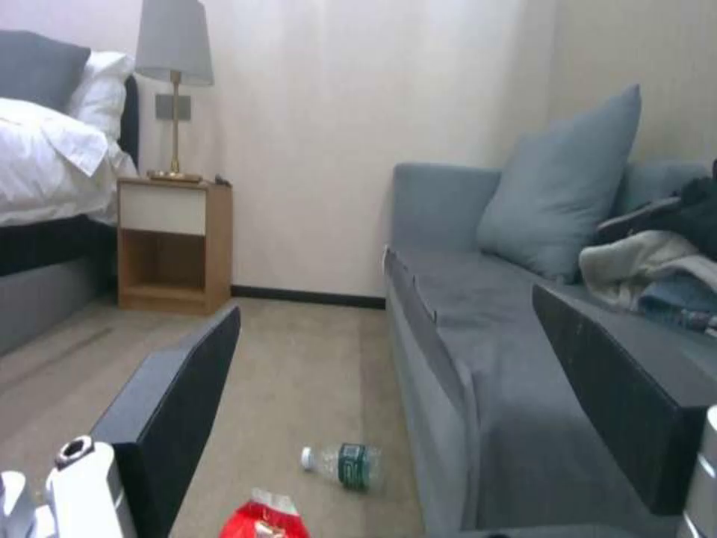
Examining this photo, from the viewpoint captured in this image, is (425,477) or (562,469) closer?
(562,469)

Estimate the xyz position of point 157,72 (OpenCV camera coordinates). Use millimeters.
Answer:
(-852, -613, 1550)

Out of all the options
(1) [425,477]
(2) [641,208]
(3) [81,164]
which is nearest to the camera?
(1) [425,477]

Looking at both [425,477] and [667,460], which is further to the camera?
[425,477]

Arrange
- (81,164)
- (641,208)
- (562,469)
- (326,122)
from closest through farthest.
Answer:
(562,469), (641,208), (81,164), (326,122)

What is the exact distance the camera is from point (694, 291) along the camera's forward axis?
0.715m

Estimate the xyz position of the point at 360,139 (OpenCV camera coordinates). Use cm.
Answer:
(0.9, -48.0, 187.3)

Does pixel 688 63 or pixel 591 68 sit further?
pixel 591 68

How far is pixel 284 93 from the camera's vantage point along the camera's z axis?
1840mm

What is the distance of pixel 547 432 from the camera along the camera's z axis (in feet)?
1.275

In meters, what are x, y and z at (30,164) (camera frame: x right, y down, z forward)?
(-1.042, -0.239, 1.156)

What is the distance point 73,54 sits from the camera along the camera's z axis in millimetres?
1548

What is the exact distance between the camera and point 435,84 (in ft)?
6.055

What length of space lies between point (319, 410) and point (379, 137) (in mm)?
1180

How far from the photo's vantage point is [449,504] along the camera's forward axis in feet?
1.494

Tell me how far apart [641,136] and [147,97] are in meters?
2.134

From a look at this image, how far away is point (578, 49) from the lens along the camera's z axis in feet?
5.311

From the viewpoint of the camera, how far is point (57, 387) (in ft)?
3.311

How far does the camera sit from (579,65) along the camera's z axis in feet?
5.276

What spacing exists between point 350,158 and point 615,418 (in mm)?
1850

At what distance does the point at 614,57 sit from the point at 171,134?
78.15 inches

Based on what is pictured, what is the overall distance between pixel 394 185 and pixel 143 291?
3.957 ft

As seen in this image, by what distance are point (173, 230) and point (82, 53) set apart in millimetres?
704
